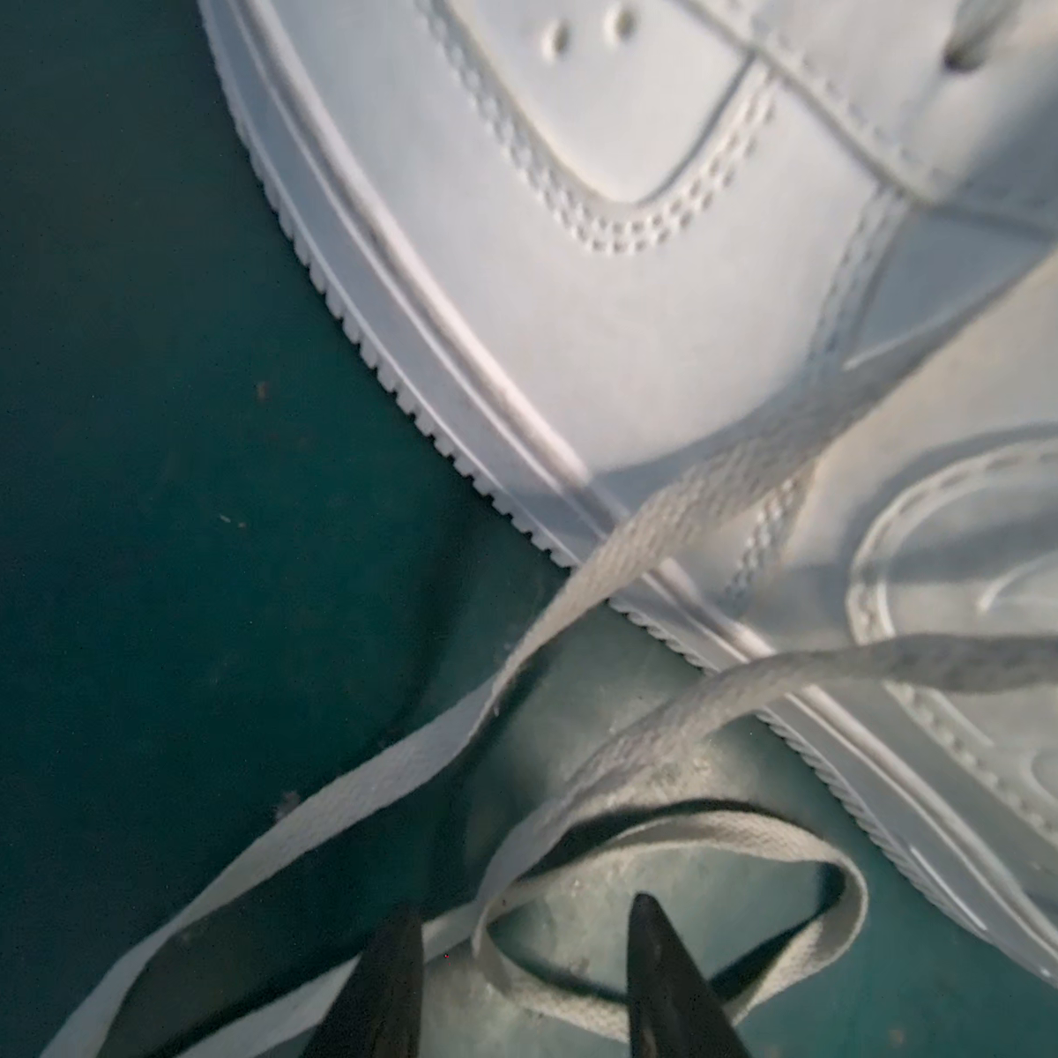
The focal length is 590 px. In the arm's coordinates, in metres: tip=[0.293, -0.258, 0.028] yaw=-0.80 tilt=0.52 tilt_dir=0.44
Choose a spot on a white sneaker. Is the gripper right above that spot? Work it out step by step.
White sneaker: at (618, 214)
Where the gripper would land: (500, 887)
Error right in the image ~ 0.006 m
Error up in the image ~ 0.089 m
Image right, in the arm's axes = (cos(yaw), sin(yaw)) = (cos(-0.80), sin(-0.80)) = (0.697, -0.717)
Image up, in the arm's axes = (-sin(yaw), cos(yaw)) = (0.717, 0.697)
Move = error right * image right + error up * image up = 0.006 * (0.697, -0.717) + 0.089 * (0.717, 0.697) = (0.068, 0.058) m
Goal = tip + move = (0.293, -0.258) + (0.068, 0.058) = (0.361, -0.200) m
Length of the move = sqrt(0.068**2 + 0.058**2) = 0.089 m
Lined up (within 0.02 m)? 0.089 >= 0.02, so no
